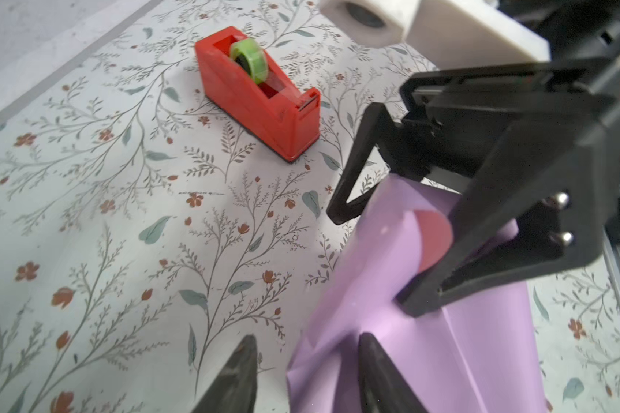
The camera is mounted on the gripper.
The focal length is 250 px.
Q: Give me a length estimate for the green tape roll.
A: 4.7 centimetres
Q: What's the actual width across the red tape dispenser?
A: 7.6 centimetres
Q: Teleop here, how wide is the green tape roll so I can set the jaws?
A: 2.8 centimetres
